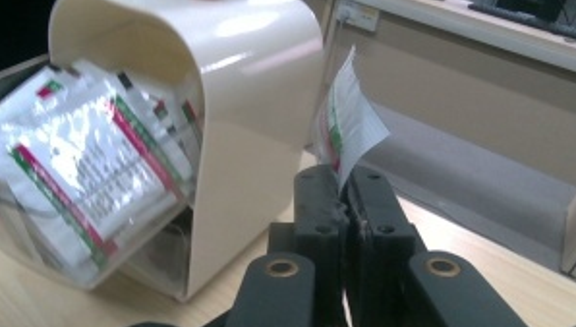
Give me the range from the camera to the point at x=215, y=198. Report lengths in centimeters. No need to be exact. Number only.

27

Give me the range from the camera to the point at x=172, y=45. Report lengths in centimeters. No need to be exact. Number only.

32

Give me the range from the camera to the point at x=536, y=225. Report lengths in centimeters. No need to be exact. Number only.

169

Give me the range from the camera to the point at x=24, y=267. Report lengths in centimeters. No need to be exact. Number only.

32

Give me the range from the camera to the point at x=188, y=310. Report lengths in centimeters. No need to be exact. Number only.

32

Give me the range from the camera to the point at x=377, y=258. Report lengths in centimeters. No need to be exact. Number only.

8

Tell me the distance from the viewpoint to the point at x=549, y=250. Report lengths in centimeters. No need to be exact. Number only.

155

